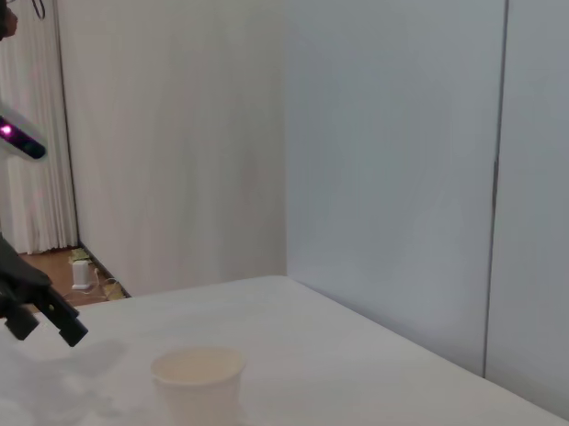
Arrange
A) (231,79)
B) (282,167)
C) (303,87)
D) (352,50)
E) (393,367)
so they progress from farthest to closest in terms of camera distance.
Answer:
(231,79) → (282,167) → (303,87) → (352,50) → (393,367)

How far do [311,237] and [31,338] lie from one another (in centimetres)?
39.3

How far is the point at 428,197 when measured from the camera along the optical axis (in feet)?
2.02

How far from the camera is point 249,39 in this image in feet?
3.69

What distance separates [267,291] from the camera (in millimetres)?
833

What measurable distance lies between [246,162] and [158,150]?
24.84 inches

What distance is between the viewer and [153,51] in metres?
1.68

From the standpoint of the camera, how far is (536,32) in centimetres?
49.1

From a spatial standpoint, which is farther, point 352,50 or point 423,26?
point 352,50

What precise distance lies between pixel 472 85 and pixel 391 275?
0.25m

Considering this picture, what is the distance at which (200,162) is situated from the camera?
142.2cm

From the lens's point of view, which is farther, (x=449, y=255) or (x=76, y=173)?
(x=76, y=173)

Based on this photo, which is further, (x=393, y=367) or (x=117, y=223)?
(x=117, y=223)

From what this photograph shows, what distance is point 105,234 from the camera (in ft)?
8.39

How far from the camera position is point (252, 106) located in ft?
3.74

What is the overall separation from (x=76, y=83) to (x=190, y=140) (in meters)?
1.58

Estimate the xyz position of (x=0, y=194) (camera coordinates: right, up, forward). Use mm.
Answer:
(-1682, 112, 3345)

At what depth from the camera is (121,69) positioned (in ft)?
6.59

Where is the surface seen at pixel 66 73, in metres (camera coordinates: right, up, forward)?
(-1.167, 0.747, 3.021)

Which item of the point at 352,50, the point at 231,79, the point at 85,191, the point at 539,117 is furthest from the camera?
the point at 85,191

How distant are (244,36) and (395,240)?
654mm

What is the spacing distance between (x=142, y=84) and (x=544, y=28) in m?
1.52

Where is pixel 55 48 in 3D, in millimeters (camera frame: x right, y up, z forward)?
(-1263, 912, 3115)
